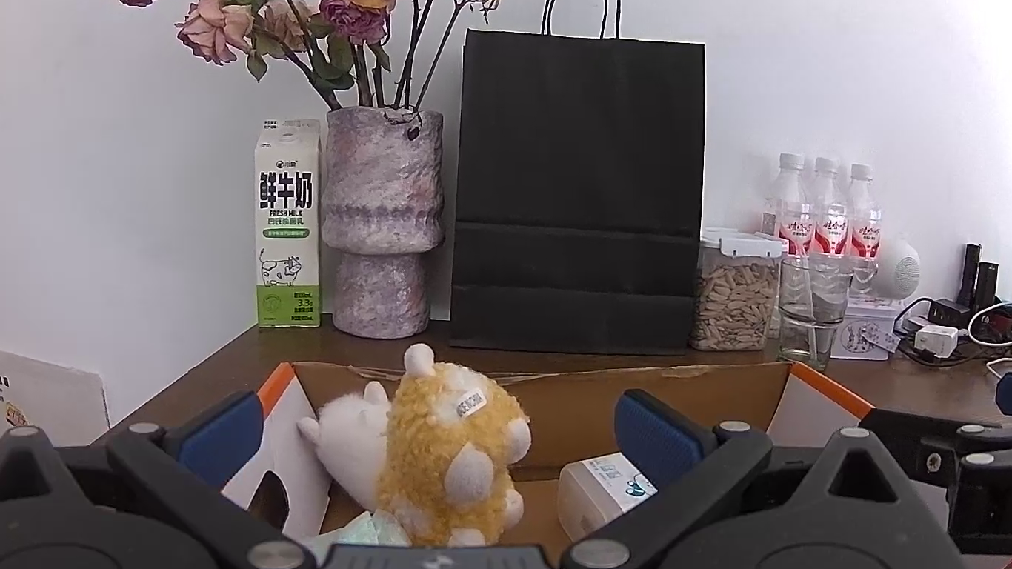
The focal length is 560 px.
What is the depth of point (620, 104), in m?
0.53
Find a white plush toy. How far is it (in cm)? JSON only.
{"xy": [347, 433], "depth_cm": 27.0}
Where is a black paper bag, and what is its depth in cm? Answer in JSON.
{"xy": [582, 138], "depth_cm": 53.7}
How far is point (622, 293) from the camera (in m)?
0.55
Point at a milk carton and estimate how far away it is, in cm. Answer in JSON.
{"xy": [286, 151], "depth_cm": 58.5}
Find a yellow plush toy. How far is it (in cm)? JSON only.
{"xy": [454, 429], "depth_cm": 20.2}
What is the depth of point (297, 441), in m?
0.27
